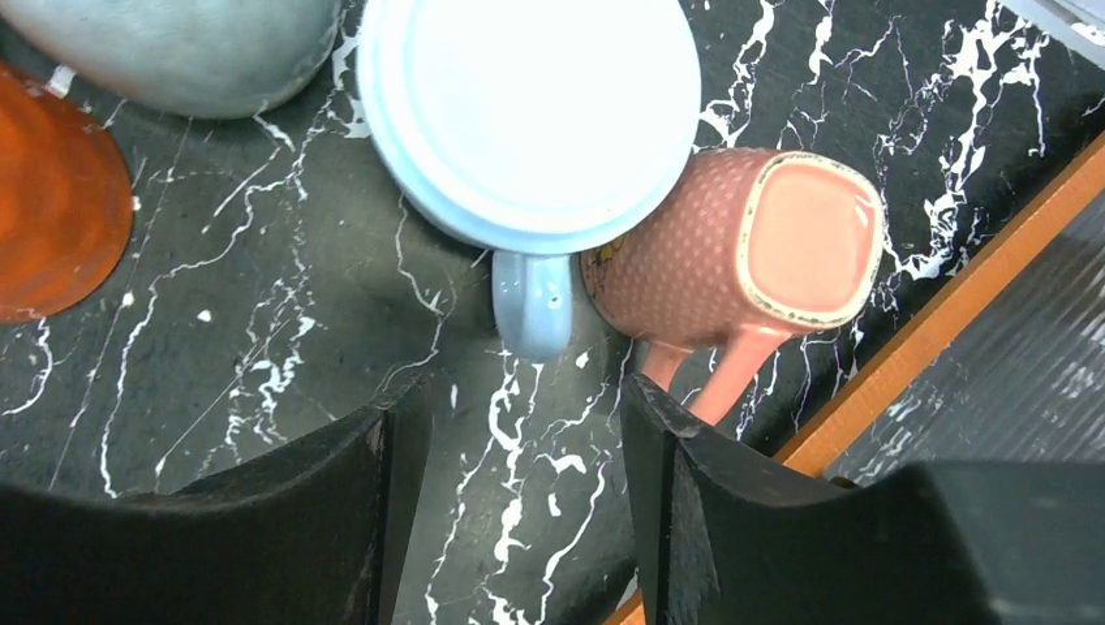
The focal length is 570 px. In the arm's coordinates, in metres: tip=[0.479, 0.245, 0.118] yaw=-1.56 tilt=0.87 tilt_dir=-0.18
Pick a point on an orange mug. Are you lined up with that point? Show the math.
Orange mug: at (67, 207)
Going straight down, the gripper lands at: (482, 354)
Offset right in the image: about -0.130 m
Offset up in the image: about 0.051 m
Image right, in the arm's axes = (cos(yaw), sin(yaw)) = (cos(-1.56), sin(-1.56)) = (0.011, -1.000)
Image up, in the arm's axes = (-sin(yaw), cos(yaw)) = (1.000, 0.011)
Move = offset right * image right + offset up * image up = -0.130 * (0.011, -1.000) + 0.051 * (1.000, 0.011) = (0.050, 0.131) m
Goal = tip + move = (0.479, 0.245) + (0.050, 0.131) = (0.529, 0.376) m
Length of the move = sqrt(0.050^2 + 0.131^2) = 0.140 m
Lined up (within 0.02 m)? 0.140 >= 0.02, so no
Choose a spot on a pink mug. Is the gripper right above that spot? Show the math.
Pink mug: at (742, 270)
Going straight down, the gripper lands at: (482, 354)
Offset right in the image: about 0.063 m
Offset up in the image: about 0.031 m
Image right, in the arm's axes = (cos(yaw), sin(yaw)) = (cos(-1.56), sin(-1.56)) = (0.011, -1.000)
Image up, in the arm's axes = (-sin(yaw), cos(yaw)) = (1.000, 0.011)
Move = offset right * image right + offset up * image up = 0.063 * (0.011, -1.000) + 0.031 * (1.000, 0.011) = (0.032, -0.063) m
Goal = tip + move = (0.479, 0.245) + (0.032, -0.063) = (0.511, 0.182) m
Length of the move = sqrt(0.032^2 + (-0.063)^2) = 0.071 m
Lined up (within 0.02 m)? 0.071 >= 0.02, so no
